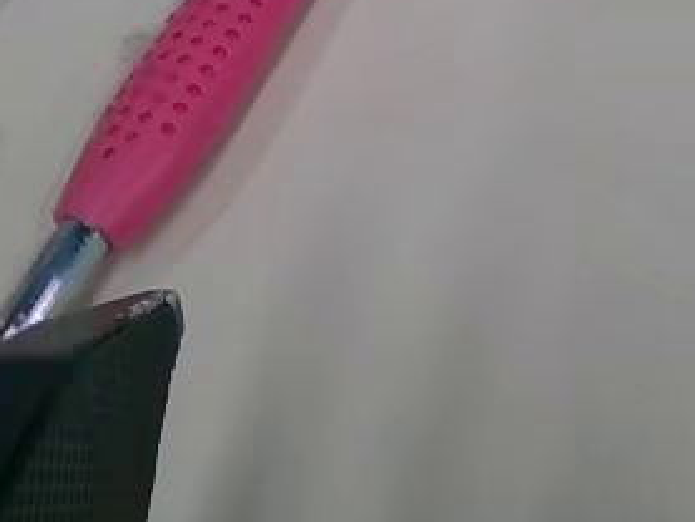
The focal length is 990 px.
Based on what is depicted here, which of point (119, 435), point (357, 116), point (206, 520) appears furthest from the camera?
point (357, 116)

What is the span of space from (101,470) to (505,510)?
81mm

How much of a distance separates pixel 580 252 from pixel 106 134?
88 mm

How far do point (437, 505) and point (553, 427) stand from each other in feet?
0.070

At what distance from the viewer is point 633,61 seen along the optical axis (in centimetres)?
18.5

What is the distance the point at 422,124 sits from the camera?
0.603 ft

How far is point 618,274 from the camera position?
0.163 meters

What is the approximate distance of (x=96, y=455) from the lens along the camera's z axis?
0.260 ft

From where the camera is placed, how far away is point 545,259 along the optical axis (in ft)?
0.545

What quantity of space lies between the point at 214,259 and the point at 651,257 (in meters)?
0.075

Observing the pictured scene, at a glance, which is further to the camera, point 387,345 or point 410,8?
point 410,8

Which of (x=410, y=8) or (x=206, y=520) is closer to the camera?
(x=206, y=520)

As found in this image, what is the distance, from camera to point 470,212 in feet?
0.567

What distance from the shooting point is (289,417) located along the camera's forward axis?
0.520 feet

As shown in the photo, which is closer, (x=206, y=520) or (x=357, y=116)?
(x=206, y=520)

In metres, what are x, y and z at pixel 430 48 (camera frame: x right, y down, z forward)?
(0.016, -0.042, 0.193)

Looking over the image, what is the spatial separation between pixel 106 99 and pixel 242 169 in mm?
35

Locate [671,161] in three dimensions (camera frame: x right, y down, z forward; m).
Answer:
(0.058, -0.018, 0.173)

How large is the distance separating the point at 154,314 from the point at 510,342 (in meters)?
0.079

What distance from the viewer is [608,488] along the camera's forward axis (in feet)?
0.476

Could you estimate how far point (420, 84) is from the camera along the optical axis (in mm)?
189

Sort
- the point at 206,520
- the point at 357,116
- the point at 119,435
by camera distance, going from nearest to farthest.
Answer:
the point at 119,435 → the point at 206,520 → the point at 357,116

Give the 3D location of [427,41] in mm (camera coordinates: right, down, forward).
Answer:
(16, -43, 194)
